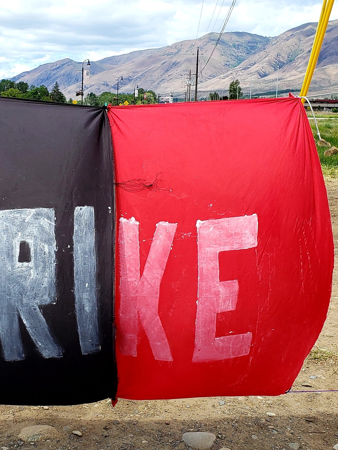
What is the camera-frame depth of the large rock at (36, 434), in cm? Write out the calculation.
Edge pixels: (18, 437), (57, 430)
Real size parallel to the image plane ≈ 22.6 cm
Apparent size = √((57 - 18)² + (437 - 430)²) = 40 px
Focal length ≈ 550 px
Distance = focal length × real size / apparent size = 550 × 22.6 / 40 = 310.8 cm
